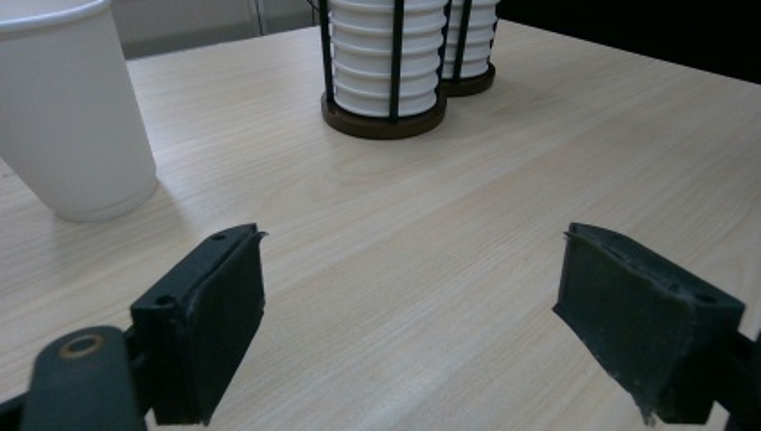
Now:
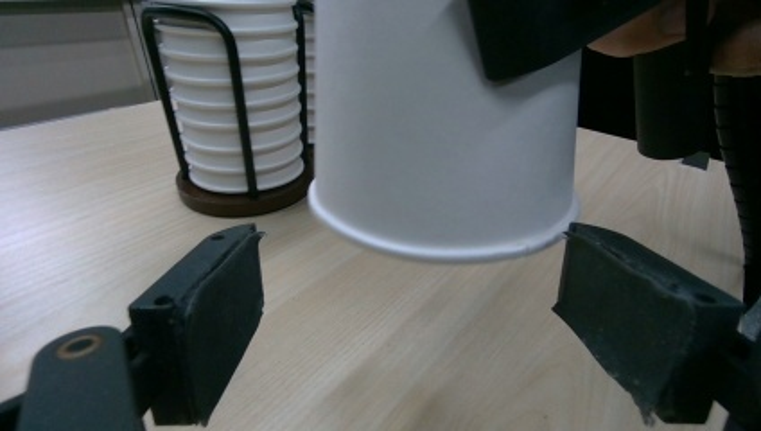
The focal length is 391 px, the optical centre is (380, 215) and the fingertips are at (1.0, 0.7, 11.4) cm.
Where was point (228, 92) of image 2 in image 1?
[387, 18]
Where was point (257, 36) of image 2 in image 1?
out of view
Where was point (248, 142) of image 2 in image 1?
[398, 69]
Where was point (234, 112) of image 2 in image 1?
[390, 38]
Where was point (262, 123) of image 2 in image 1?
[415, 50]
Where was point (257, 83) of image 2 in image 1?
[417, 10]
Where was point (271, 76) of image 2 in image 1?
[429, 4]
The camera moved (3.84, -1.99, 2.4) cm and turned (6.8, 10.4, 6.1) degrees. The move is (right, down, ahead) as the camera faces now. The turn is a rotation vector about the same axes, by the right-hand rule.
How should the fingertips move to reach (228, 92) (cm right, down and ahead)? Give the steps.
Same point in image 1: (387, 18)
Lens distortion: small
Without the rotation = (387, 18) rotated by (-6.8, -10.4, -6.1) degrees = (299, 74)
Parallax in x = 299 - 228 = 71 px
Pixels from centre = 299 - 380 = -81 px
Depth = (focal length * move right - pixels from centre * move ahead) / parallax = (391 * 3.84 - (-81) * 2.4) / 71 = (1501.44 - (-194.4)) / 71 = 1695.84 / 71 = 23.9 cm
Right of the camera = (x - centre x) * depth / focal length = (228 - 380) * 23.9 / 391 = -9.3 cm
Down from the camera = (y - centre y) * depth / focal length = (92 - 215) * 23.9 / 391 = -7.5 cm
Offset = (right, down, depth) - fingertips = (-9.3, -7.5, 23.9) - (1.0, 0.7, 11.4) = (-10.3, -8.2, 12.5) cm
If I closed now, would that point be between the fingertips? no
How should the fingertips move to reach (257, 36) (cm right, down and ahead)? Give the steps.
Same point in image 1: out of view, so can't triangulate
Depth: about 22.9 cm
Right of the camera: about -7.3 cm
Down from the camera: about -10.6 cm
Offset = (right, down, depth) - fingertips = (-7.3, -10.6, 22.9) - (1.0, 0.7, 11.4) = (-8.3, -11.3, 11.5) cm
If I closed now, would that point be between the fingertips? no
